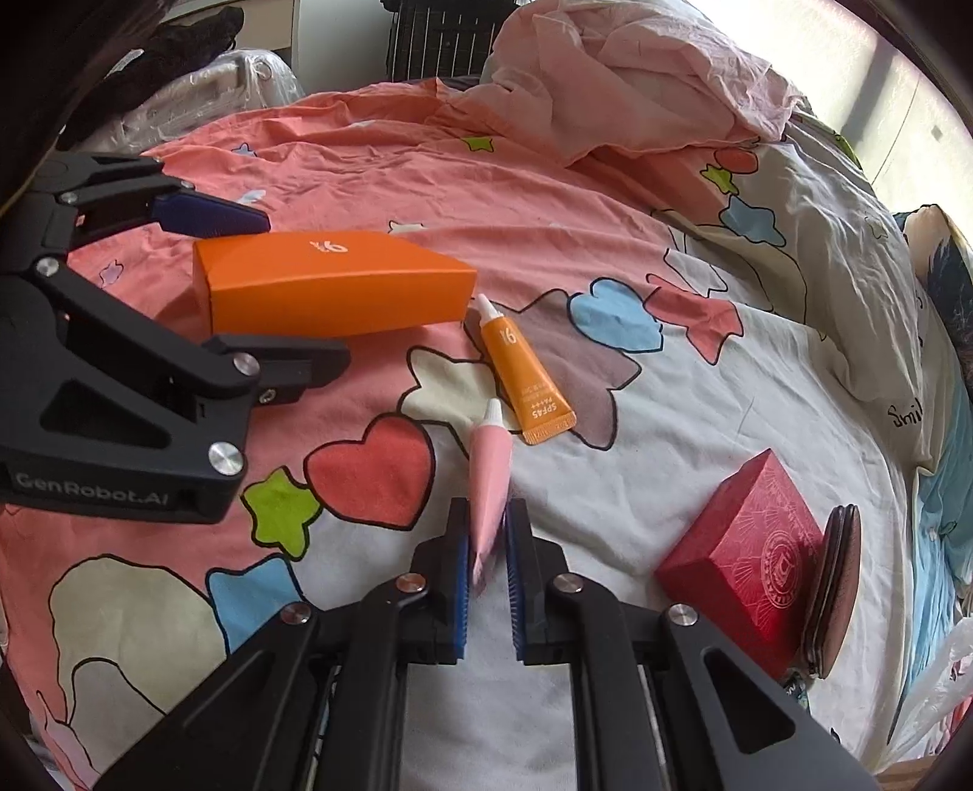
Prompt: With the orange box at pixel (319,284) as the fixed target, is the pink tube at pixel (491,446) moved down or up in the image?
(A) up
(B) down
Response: A

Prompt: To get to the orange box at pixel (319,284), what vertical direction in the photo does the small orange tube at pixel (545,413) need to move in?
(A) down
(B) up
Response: B

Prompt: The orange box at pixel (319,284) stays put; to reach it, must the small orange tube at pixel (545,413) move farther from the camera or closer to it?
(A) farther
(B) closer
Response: B

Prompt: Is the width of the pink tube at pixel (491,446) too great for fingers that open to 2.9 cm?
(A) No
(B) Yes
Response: A

